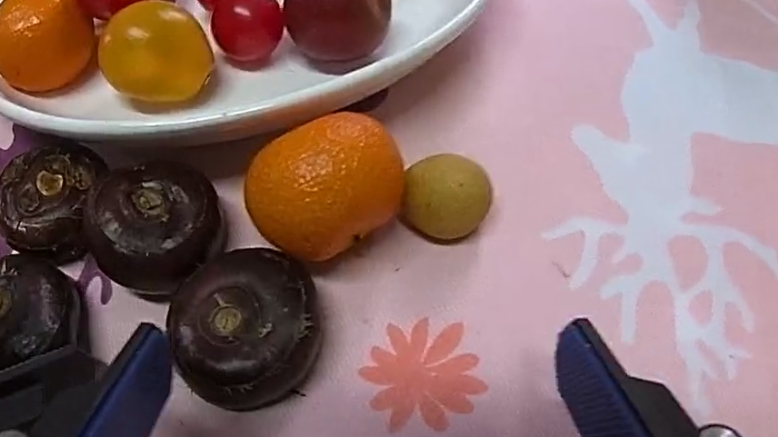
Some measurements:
Operator: If a horizontal line swept down the image from its top edge, which would it touch first, the dark fruit @ (x=244, y=330) or the orange @ (x=325, y=182)?
Robot: The orange.
Operator: With y measured upward from the image's bottom edge, is the y of the orange @ (x=325, y=182) greater than the y of the dark fruit @ (x=244, y=330)?
Robot: Yes.
